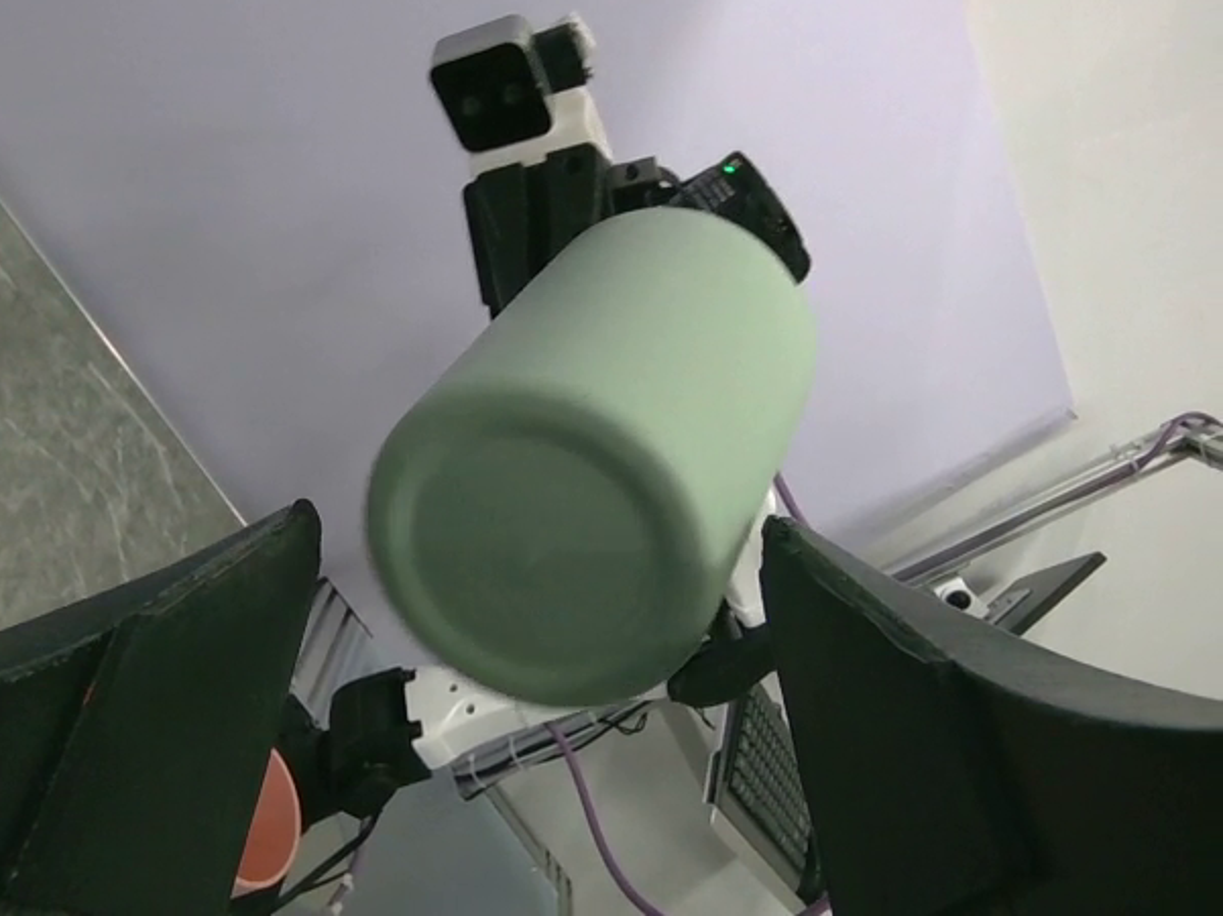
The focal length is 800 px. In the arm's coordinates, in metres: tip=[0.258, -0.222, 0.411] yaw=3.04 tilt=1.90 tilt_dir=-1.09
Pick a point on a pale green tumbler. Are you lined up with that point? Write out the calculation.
Pale green tumbler: at (568, 489)
Going straight down, the gripper lands at: (537, 527)
Error right in the image ≈ -0.010 m (measured in the arm's xy plane; from this camera angle, the point appears right of the landing spot)
Error up in the image ≈ -0.024 m (measured in the arm's xy plane; from this camera angle, the point appears above the landing spot)
Image right, in the arm's axes = (cos(yaw), sin(yaw)) = (cos(3.04), sin(3.04)) = (-0.995, 0.101)
Image up, in the arm's axes = (-sin(yaw), cos(yaw)) = (-0.101, -0.995)
Move = error right * image right + error up * image up = -0.010 * (-0.995, 0.101) + (-0.024) * (-0.101, -0.995) = (0.012, 0.023) m
New position = tip + move = (0.258, -0.222) + (0.012, 0.023) = (0.270, -0.199) m
Distance to move = sqrt(0.012^2 + 0.023^2) = 0.026 m
Lined up (within 0.02 m)? 0.026 >= 0.02, so no
